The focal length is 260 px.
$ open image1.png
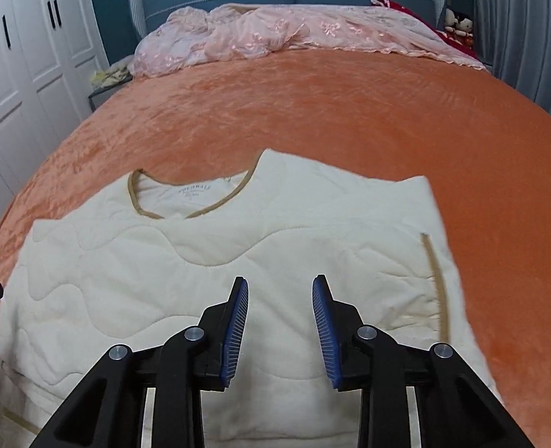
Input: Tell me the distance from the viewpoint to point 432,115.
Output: Approximately 41.0 cm.
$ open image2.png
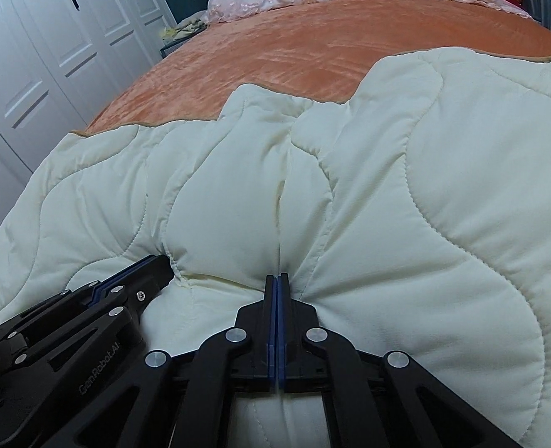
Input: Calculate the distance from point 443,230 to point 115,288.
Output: About 14.2 cm, straight-line.
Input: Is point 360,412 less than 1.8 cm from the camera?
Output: No
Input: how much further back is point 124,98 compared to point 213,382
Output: The gap is 49.4 cm.
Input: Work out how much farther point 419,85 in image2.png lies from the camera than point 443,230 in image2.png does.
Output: Just about 2.6 cm.
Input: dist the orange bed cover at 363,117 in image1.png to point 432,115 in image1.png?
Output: Estimated: 15.8 cm.
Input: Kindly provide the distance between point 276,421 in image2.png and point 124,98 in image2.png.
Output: Around 74.7 cm, point to point.
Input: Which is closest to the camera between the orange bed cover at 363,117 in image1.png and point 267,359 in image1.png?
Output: The nearer one is point 267,359 in image1.png.
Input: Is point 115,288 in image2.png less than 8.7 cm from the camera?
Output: No
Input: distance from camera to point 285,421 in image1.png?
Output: I'd estimate 11.0 cm.
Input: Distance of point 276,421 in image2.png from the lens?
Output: That's 6.2 cm.
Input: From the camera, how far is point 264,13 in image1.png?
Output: It's roughly 89.6 cm from the lens.
